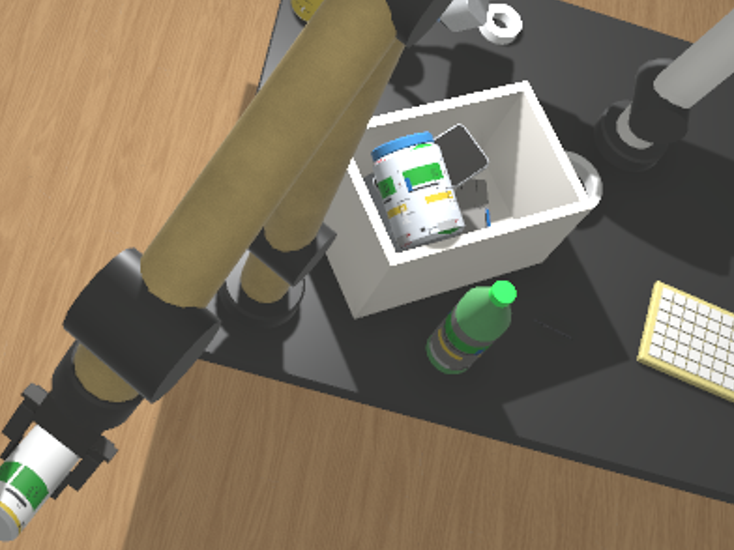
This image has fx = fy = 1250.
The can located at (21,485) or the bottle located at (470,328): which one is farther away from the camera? bottle
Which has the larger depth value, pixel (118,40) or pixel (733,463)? pixel (118,40)
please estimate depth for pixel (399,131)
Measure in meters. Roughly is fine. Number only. 1.6
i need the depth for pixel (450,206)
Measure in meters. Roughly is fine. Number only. 1.5
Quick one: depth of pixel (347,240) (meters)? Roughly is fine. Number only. 1.6
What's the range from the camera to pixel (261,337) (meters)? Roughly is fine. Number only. 1.6
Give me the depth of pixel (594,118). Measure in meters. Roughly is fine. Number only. 1.9
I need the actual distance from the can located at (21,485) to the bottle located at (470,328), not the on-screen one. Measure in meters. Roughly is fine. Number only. 0.6
